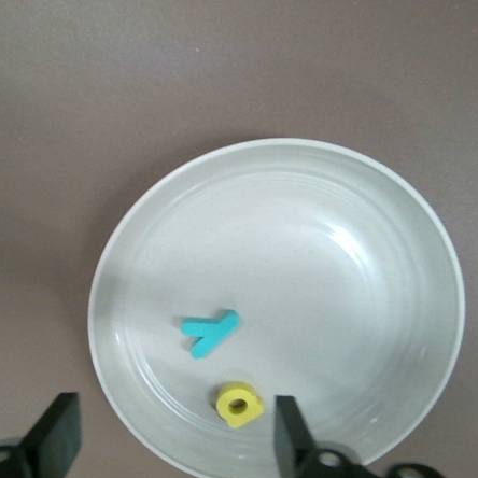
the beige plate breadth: 20 cm.
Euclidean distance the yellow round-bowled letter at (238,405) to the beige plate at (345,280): 10 cm.
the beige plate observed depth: 23 cm.
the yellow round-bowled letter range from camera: 25 cm.
